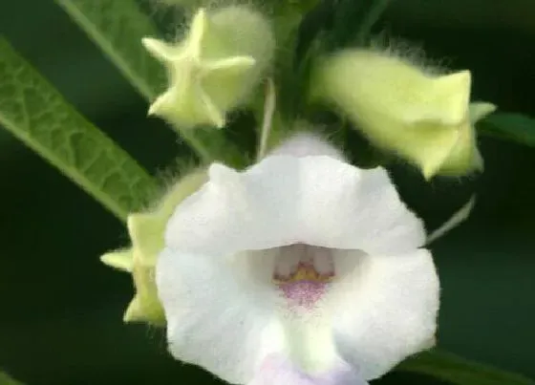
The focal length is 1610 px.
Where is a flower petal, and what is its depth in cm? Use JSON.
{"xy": [295, 208], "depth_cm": 13.8}
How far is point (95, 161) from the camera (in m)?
0.169
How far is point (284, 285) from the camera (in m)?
0.148
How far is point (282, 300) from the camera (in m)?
0.145
